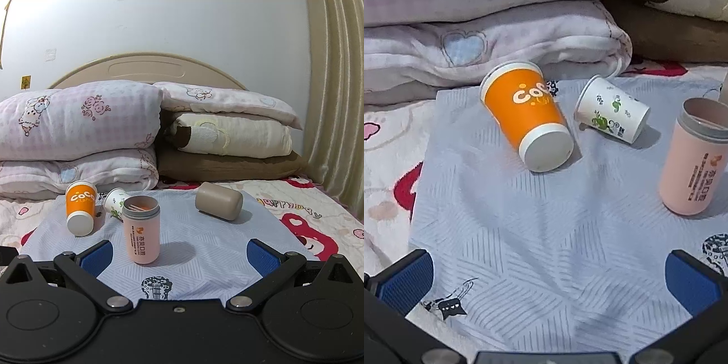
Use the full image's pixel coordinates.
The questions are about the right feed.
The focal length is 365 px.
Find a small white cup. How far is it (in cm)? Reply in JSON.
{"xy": [612, 108], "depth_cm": 42.4}
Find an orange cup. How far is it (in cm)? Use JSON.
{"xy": [526, 121], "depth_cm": 38.5}
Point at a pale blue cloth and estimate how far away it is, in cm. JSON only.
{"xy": [565, 237], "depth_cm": 33.0}
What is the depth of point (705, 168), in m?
0.307
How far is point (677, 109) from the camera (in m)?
0.529
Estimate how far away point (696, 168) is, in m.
0.309
